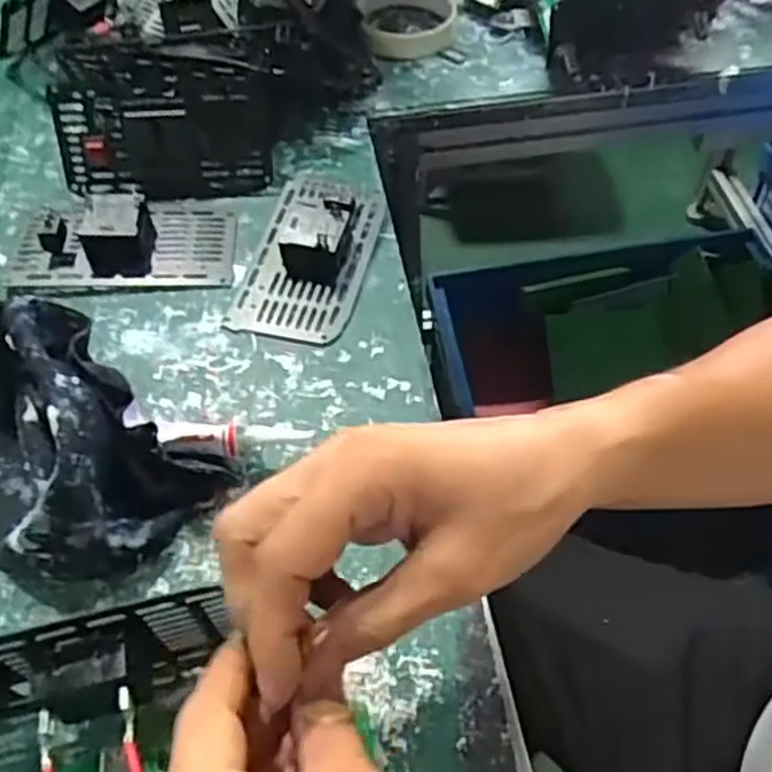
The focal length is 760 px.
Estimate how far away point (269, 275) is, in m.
0.457
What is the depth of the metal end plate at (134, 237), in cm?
47.2
